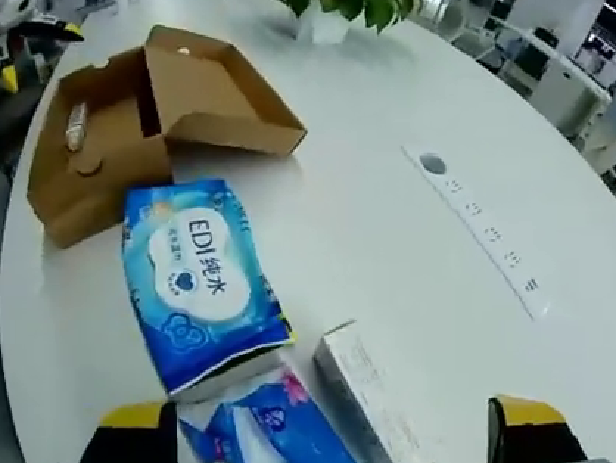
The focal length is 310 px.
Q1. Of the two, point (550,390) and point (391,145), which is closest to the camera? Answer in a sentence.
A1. The nearer to the camera, of point (550,390) and point (391,145), is point (550,390).

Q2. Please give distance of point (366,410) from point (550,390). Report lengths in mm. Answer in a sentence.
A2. The distance separating point (366,410) and point (550,390) is roughly 250 mm.

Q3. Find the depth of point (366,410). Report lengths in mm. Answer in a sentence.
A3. The estimated depth of point (366,410) from the camera is 167 mm.

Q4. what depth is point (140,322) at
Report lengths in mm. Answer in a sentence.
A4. The range from the camera to point (140,322) is 202 mm.

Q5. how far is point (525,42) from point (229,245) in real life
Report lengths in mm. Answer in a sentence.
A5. The direct distance between point (229,245) and point (525,42) works out to 4828 mm.

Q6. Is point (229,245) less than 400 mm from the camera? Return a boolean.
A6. true

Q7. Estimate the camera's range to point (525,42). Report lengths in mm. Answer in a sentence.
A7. Relative to the camera, point (525,42) sits at a depth of 2906 mm.

